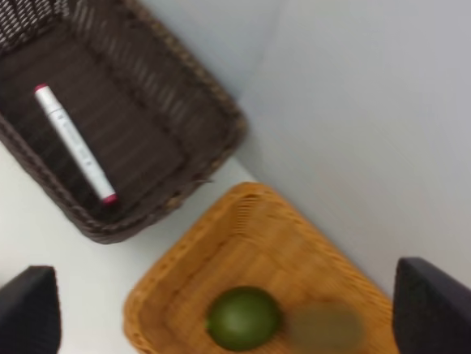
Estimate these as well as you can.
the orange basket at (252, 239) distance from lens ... 55.1 centimeters.
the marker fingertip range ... 43.9 centimeters.
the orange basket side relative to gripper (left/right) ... Right.
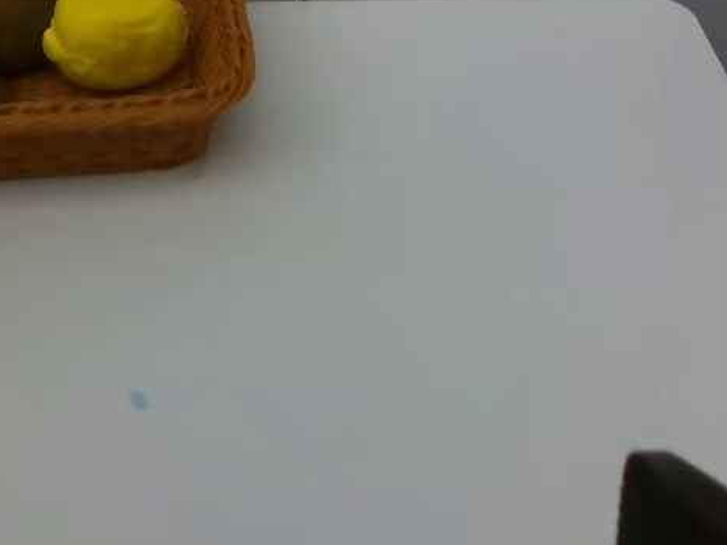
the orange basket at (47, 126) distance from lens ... 48.1 centimeters.
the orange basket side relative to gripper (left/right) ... Left.
